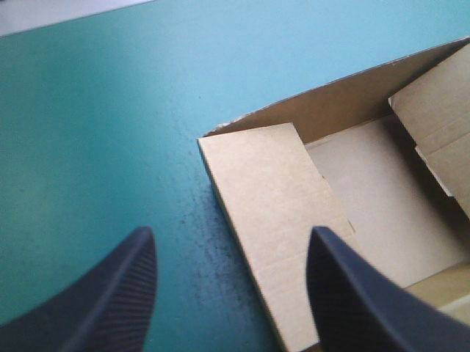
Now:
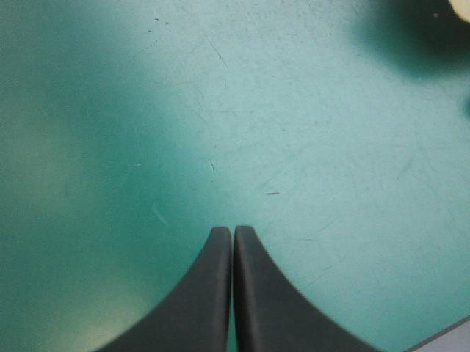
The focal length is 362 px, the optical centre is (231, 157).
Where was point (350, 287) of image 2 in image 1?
out of view
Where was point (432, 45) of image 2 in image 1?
out of view
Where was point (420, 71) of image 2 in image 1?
out of view
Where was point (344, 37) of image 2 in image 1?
out of view
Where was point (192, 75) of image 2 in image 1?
out of view
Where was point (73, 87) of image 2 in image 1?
out of view
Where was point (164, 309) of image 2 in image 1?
on the gripper
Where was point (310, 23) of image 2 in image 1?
out of view
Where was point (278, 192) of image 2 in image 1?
out of view
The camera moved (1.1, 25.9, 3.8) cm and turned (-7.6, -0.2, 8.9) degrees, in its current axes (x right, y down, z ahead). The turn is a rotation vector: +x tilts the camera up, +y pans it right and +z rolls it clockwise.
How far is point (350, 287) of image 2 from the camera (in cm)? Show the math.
In image 1: out of view, so can't triangulate
Depth ~ 24.3 cm
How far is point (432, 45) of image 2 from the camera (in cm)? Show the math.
In image 1: out of view, so can't triangulate
Depth ~ 29.0 cm
